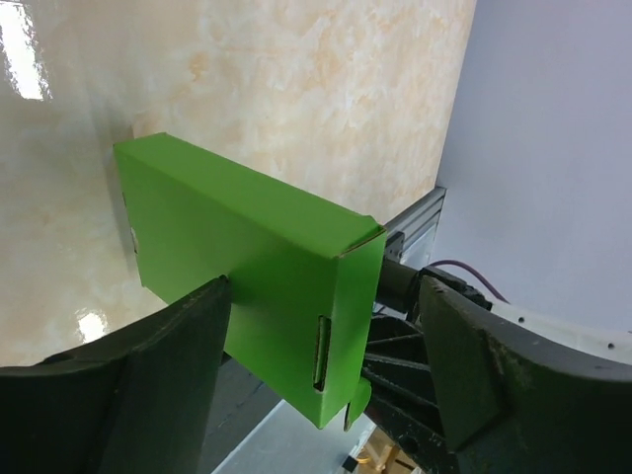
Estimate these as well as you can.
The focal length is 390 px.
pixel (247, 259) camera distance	0.136m
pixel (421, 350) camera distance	0.216m
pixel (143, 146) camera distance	0.176m
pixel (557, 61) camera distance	0.578m
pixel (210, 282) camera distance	0.135m
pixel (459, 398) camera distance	0.103m
